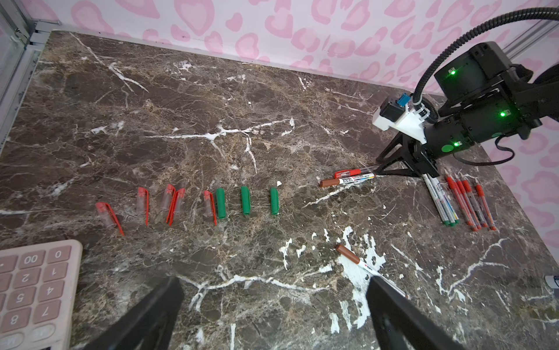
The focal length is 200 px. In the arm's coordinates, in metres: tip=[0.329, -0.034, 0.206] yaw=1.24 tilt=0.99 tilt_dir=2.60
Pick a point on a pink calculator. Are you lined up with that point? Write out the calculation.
Pink calculator: at (39, 269)
Going straight down, the gripper lands at: (225, 287)
Offset right in the image ≈ -0.194 m
Offset up in the image ≈ 0.017 m
Image right, in the arm's axes = (cos(yaw), sin(yaw)) = (cos(1.24), sin(1.24)) = (0.325, 0.946)
Image up, in the arm's axes = (-sin(yaw), cos(yaw)) = (-0.946, 0.325)
Move = offset right × image right + offset up × image up = -0.194 × (0.325, 0.946) + 0.017 × (-0.946, 0.325) = (-0.079, -0.178) m
New position = tip + move = (0.329, -0.034) + (-0.079, -0.178) = (0.250, -0.212) m
Length of the move = √((-0.079)² + (-0.178)²) = 0.195 m
Lined up (within 0.02 m)? 0.195 ≥ 0.02, so no
